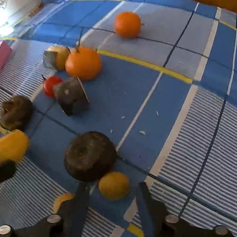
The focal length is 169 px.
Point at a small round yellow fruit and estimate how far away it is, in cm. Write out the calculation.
Pixel: (114, 185)
Endpoints: (106, 173), (122, 197)
Span in pixels = √((122 - 106)² + (197 - 173)²) = 29 px
True span ≈ 2.2 cm
Distance = focal length · true span / span in pixels = 169 · 2.2 / 29 = 12.8 cm
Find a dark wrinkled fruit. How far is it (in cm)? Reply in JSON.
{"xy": [89, 156], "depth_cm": 12.9}
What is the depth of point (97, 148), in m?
0.131
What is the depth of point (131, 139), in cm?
15.2
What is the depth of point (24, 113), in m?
0.171
